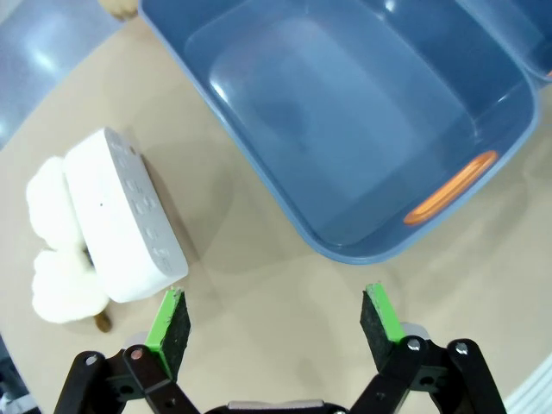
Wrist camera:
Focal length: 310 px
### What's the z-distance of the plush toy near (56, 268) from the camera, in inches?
About 8.9 inches from the camera.

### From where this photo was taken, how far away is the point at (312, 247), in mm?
The point at (312, 247) sits about 160 millimeters away.

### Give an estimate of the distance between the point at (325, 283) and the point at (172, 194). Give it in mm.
That's roughly 156 millimeters.

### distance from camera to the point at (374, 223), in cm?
Depth: 24.5 centimeters.

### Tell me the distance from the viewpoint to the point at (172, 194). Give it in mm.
The camera is 274 millimeters from the point at (172, 194).

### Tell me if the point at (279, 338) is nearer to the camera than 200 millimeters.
No

